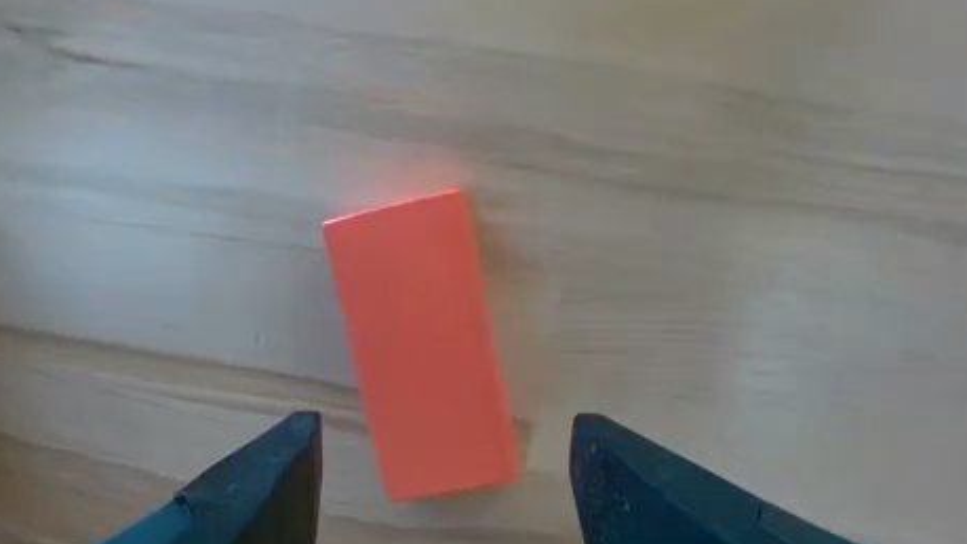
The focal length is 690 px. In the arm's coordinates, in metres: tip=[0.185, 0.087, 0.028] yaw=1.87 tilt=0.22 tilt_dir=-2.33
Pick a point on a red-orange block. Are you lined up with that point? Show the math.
Red-orange block: at (424, 344)
Spot straight below the gripper: (462, 400)
Offset right in the picture: about -0.008 m
Offset up in the picture: about 0.012 m
Picture right, in the arm's axes = (cos(yaw), sin(yaw)) = (cos(1.87), sin(1.87)) = (-0.295, 0.956)
Picture up, in the arm's axes = (-sin(yaw), cos(yaw)) = (-0.956, -0.295)
Move = offset right * picture right + offset up * picture up = -0.008 * (-0.295, 0.956) + 0.012 * (-0.956, -0.295) = (-0.009, -0.011) m
Target = tip + move = (0.185, 0.087) + (-0.009, -0.011) = (0.176, 0.076) m
Distance to move = sqrt((-0.009)^2 + (-0.011)^2) = 0.014 m
Lined up (within 0.02 m)? 0.014 < 0.02, so yes
